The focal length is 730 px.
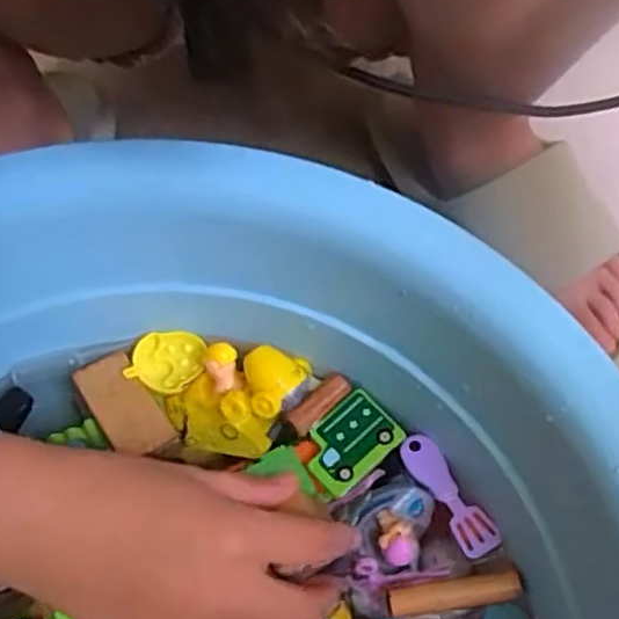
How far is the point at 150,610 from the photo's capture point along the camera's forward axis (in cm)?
26.9

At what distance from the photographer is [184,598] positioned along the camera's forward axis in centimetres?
26.4

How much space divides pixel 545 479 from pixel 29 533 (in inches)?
7.95

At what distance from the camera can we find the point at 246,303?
0.370 meters

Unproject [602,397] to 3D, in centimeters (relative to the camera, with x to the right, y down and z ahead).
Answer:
(11.0, 3.4, 26.4)

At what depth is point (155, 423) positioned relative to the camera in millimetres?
367

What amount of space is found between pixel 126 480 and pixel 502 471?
0.161m

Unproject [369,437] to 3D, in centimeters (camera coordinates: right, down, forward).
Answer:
(3.0, 6.7, 35.7)

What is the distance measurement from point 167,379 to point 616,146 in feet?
1.210

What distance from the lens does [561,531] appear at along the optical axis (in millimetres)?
282

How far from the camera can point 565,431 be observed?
10.63 inches

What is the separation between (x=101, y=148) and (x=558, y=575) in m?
0.278

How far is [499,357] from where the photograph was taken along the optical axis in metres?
0.290

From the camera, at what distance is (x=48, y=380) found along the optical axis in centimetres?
38.9

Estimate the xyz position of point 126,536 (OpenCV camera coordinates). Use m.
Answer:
(-0.068, 0.086, 0.263)

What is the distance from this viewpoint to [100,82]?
570 millimetres

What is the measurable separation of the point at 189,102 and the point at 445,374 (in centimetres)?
34.5

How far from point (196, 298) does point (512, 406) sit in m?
0.170
